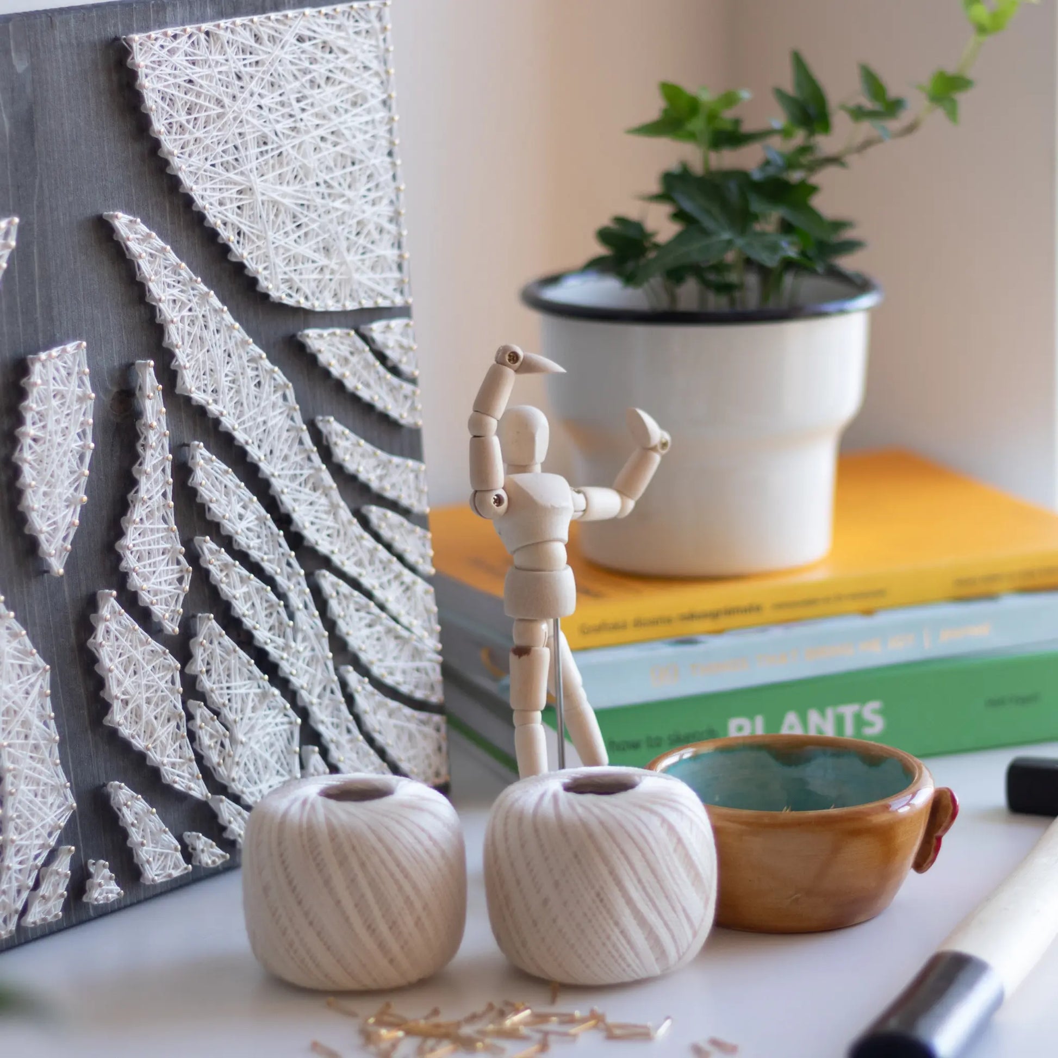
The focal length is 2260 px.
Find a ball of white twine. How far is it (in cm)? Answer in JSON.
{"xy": [599, 875], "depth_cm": 73.1}
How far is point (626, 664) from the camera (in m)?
0.902
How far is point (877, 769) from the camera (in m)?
0.816
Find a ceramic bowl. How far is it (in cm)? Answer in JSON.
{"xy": [813, 825], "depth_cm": 76.3}
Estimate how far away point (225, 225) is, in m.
0.820
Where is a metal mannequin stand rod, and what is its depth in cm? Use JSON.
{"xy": [559, 693], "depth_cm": 81.7}
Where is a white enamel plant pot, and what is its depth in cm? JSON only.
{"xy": [713, 419], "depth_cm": 93.8}
